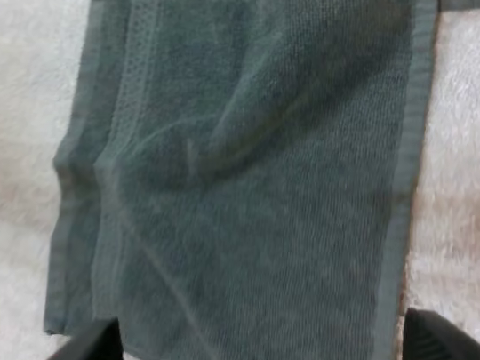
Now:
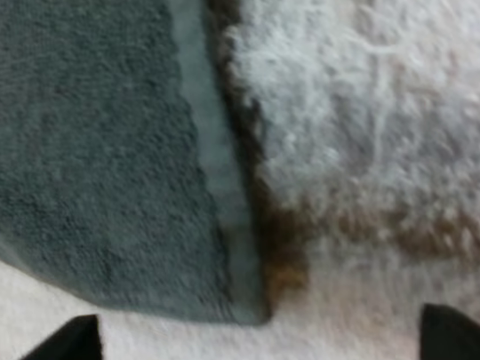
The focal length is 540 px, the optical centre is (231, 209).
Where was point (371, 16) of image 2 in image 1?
[464, 322]
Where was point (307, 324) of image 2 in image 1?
out of view
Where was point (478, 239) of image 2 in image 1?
out of view
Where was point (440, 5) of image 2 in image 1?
out of view
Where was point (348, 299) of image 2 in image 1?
out of view
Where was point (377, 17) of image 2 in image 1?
[466, 324]
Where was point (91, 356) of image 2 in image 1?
on the gripper
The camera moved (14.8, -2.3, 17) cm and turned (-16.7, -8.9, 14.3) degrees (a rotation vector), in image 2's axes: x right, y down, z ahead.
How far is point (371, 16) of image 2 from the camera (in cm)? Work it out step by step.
In image 1: (464, 322)
Lens distortion: small
Corrected for the turn = (464, 322) rotated by (16.7, 8.9, -14.3) degrees = (573, 90)
Shift in x = 573 − 371 = 202 px
Pixels from centre = 573 − 231 = 342 px
Depth = (focal length × move right − pixels from centre × move ahead) / shift = (540 × 14.8 − 342 × 17) / 202 = (7992 − 5814) / 202 = 2178 / 202 = 10.8 cm
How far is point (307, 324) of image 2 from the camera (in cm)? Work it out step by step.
In image 1: out of view, so can't triangulate
Depth by eye ≈ 14.9 cm
